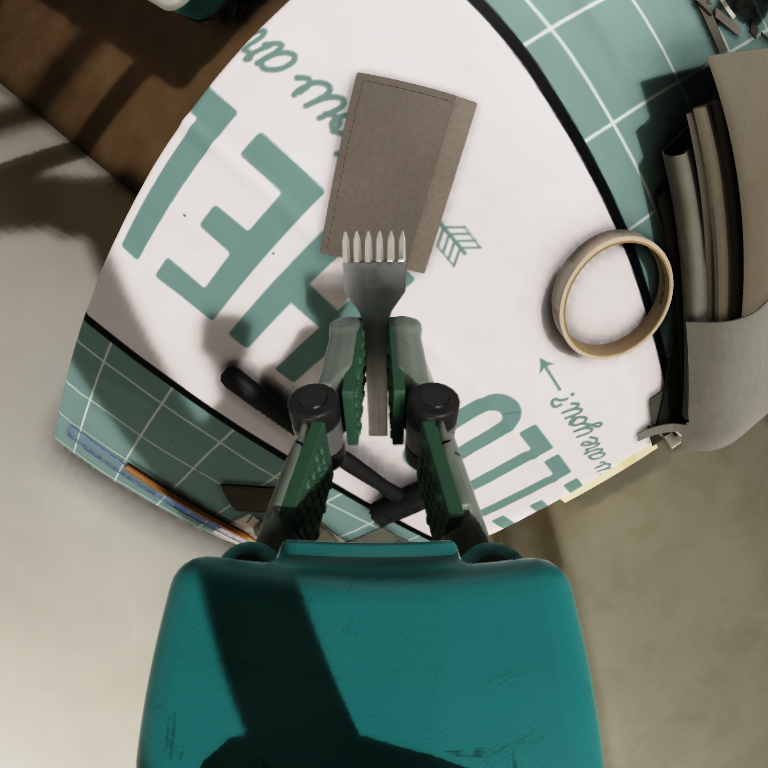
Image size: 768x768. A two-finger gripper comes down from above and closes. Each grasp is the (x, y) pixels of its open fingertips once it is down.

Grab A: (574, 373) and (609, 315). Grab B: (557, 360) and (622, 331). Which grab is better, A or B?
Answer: A

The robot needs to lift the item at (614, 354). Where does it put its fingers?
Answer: [[562, 348], [621, 218]]

